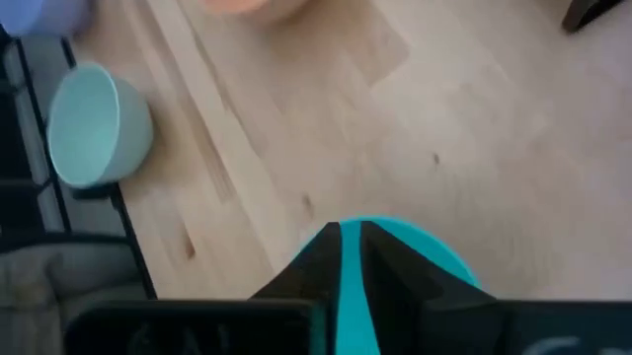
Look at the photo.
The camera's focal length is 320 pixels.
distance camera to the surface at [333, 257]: 8 cm
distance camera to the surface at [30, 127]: 182 cm
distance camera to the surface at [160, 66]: 45 cm
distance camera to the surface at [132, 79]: 47 cm
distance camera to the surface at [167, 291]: 42 cm
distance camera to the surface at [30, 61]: 183 cm
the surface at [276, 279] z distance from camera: 7 cm
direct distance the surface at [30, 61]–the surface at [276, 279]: 252 cm
